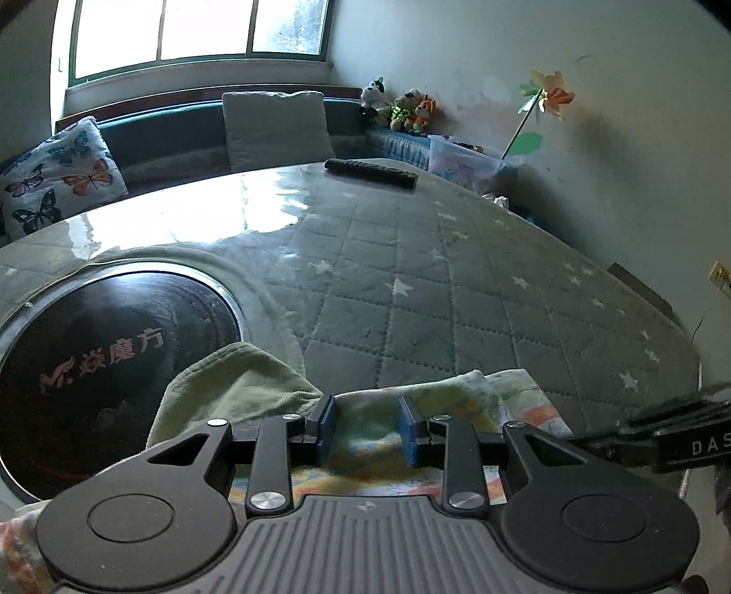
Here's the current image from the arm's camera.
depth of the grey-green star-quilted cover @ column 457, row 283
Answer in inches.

12.5

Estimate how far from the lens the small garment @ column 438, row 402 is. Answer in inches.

6.9

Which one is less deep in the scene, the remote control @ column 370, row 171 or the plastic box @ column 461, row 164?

remote control

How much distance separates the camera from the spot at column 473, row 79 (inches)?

56.1

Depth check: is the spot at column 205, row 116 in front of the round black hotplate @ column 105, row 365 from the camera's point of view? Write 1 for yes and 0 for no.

0

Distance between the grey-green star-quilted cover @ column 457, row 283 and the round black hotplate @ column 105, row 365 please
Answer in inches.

12.2

